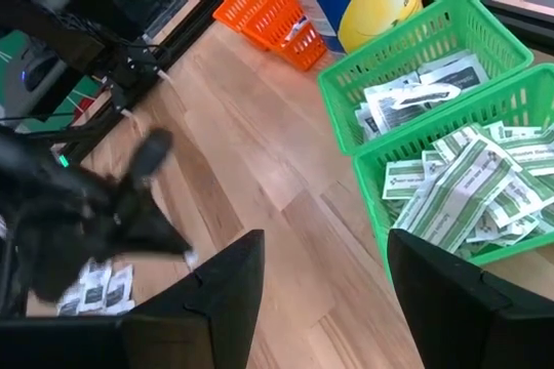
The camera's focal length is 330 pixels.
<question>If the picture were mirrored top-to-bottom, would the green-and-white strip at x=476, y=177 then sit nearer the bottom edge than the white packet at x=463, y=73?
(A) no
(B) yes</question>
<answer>(A)</answer>
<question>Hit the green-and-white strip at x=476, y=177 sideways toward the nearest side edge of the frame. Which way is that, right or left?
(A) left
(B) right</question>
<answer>(B)</answer>
